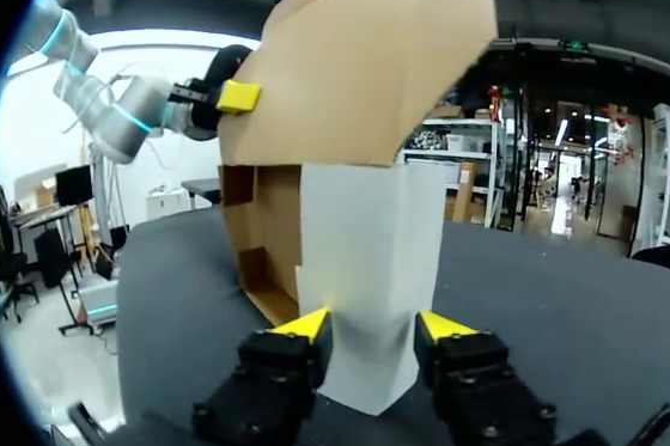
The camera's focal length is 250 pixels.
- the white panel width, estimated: 65 millimeters
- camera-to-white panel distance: 90 millimeters
